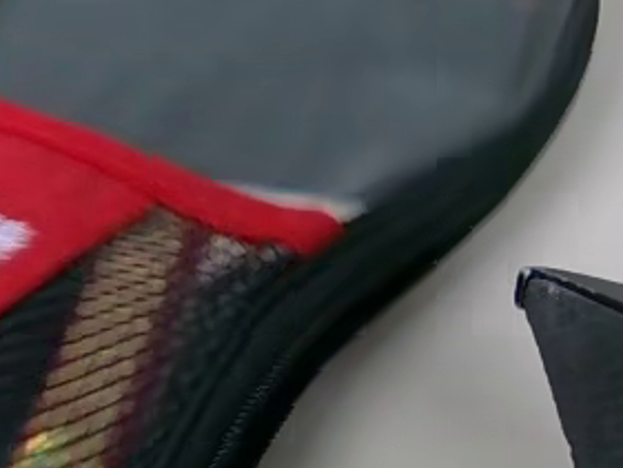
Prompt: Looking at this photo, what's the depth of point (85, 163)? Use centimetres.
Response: 22.5

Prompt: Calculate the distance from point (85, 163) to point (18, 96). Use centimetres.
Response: 4.2

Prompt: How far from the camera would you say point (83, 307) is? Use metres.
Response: 0.202

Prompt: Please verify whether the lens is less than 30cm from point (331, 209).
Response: yes

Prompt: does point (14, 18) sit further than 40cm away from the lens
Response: no

